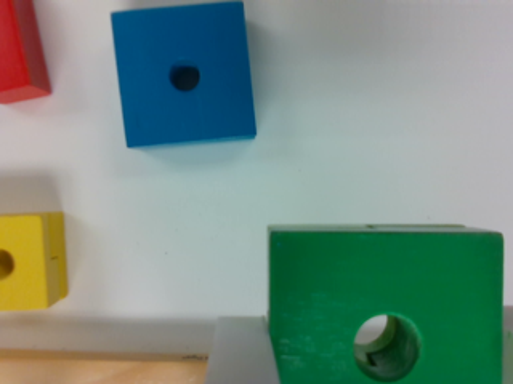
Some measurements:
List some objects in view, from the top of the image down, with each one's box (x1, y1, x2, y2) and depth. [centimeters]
- red block: [0, 0, 51, 104], 26.1 cm
- blue block: [112, 2, 256, 147], 27.1 cm
- yellow block: [0, 213, 67, 310], 26.2 cm

